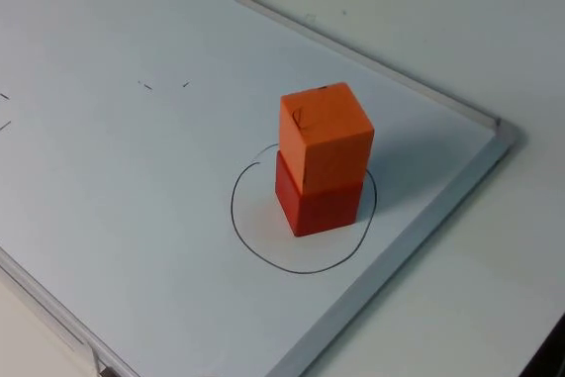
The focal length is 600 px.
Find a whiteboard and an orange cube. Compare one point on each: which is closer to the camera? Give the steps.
Whiteboard: pixel (100, 128), depth ≈ 55.6 cm
Orange cube: pixel (326, 129), depth ≈ 40.5 cm
Depths: 40.5 < 55.6
Closer: orange cube
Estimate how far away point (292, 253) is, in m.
0.47
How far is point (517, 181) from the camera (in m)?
0.52
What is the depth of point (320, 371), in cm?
42.0
